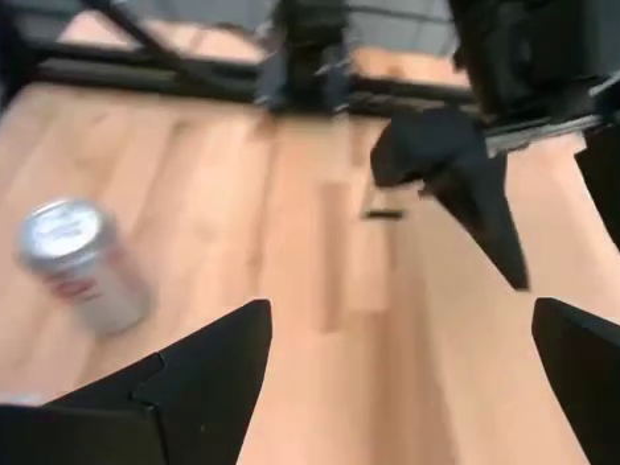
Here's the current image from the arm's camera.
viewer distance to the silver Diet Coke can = 30 cm
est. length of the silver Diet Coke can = 13 cm
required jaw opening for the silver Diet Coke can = 6 cm
